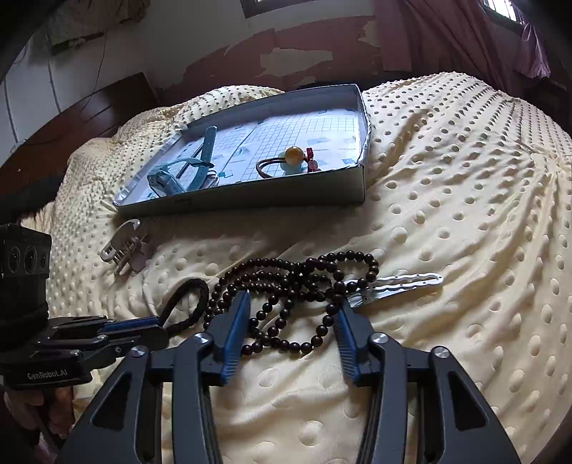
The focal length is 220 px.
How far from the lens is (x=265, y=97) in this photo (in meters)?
0.319

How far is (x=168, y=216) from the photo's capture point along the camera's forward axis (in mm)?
221

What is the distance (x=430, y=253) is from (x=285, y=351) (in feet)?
0.315

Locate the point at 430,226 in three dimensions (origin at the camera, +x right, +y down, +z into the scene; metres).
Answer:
(0.092, -0.009, 0.121)

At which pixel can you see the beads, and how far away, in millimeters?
(286, 282), 121 millimeters

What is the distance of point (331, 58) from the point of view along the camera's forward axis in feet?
2.467

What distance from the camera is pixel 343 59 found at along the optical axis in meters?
0.735

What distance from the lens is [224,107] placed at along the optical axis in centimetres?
43.6

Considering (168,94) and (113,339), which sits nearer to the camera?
(113,339)

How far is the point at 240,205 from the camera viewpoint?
0.183 meters

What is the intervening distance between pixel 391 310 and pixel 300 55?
116.6cm

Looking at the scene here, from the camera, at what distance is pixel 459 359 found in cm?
6.2

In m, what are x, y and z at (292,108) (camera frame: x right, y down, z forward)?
(0.009, -0.217, 0.312)

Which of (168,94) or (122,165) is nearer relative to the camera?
(122,165)

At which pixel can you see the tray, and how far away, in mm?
(250, 198), 173 mm

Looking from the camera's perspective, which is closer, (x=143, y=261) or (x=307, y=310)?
(x=307, y=310)

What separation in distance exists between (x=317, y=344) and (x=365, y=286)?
3.9 cm

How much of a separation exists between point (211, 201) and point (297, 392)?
0.164 meters

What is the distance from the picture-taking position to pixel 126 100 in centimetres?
91.2

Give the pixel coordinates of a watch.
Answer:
(179,178)
